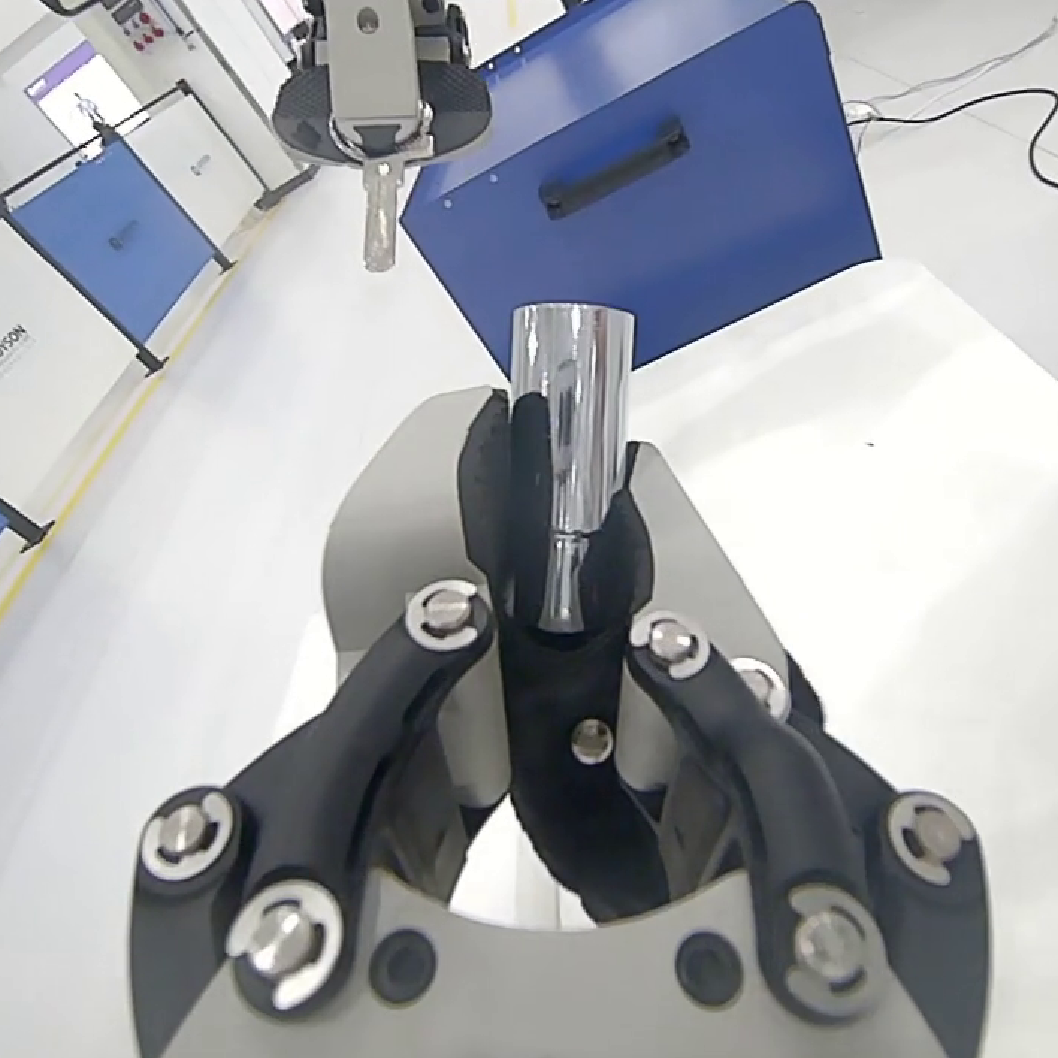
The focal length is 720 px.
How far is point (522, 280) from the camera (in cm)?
71.5
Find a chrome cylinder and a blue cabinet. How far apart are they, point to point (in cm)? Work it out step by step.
Chrome cylinder: pixel (571, 395), depth ≈ 10.8 cm
Blue cabinet: pixel (668, 156), depth ≈ 62.7 cm
Gap in the image plane ≈ 27.6 cm
Depth gap = 62.7 - 10.8 = 51.9 cm
Distance = sqrt(gap in the image plane^2 + depth gap^2) = sqrt(27.6^2 + 51.9^2) = 58.8 cm
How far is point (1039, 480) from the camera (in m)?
0.41
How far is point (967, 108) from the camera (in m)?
1.99
